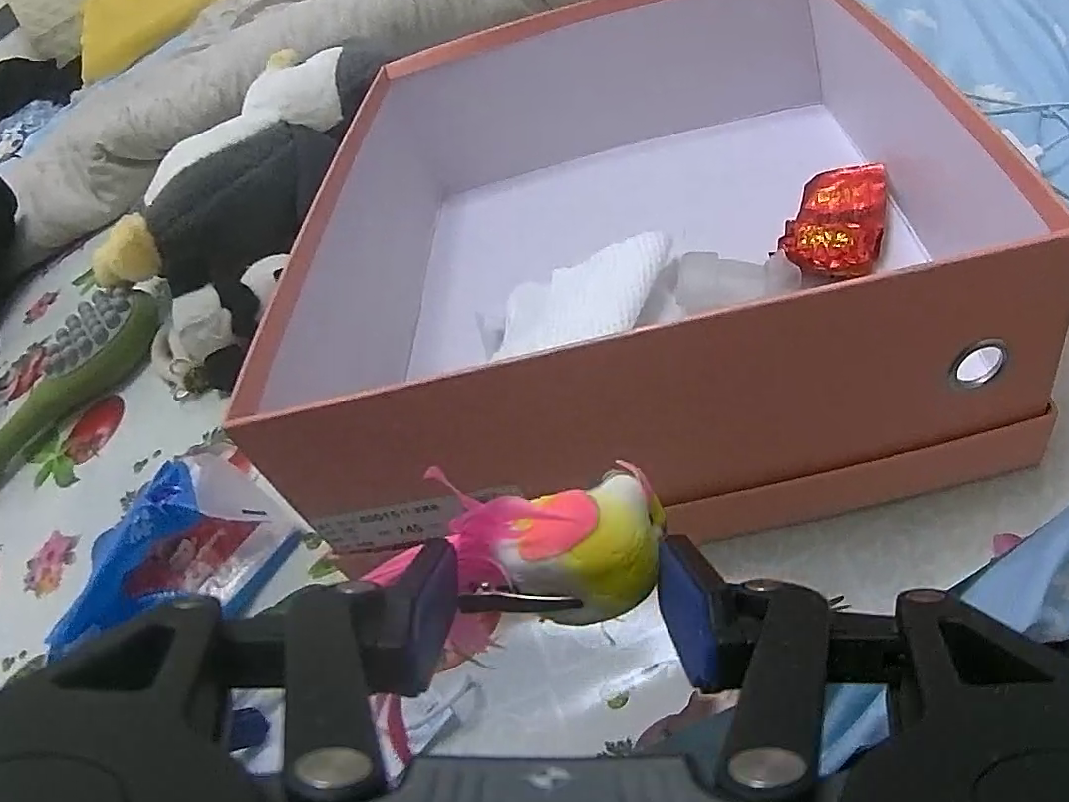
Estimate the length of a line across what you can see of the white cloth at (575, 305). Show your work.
True size ≈ 9.2 cm
Edges: (501, 338), (663, 268)
Size in the image = √((663 - 501)² + (338 - 268)²) = 176 px
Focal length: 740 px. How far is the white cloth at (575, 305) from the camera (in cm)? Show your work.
Distance = focal length · true size / size in the image = 740 · 9.2 / 176 = 38.7 cm
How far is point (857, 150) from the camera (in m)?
0.443
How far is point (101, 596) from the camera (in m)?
0.305
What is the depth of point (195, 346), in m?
0.465
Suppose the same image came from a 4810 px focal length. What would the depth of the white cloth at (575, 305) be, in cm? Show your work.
Distance = focal length · true size / size in the image = 4810 · 9.2 / 176 = 251.4 cm
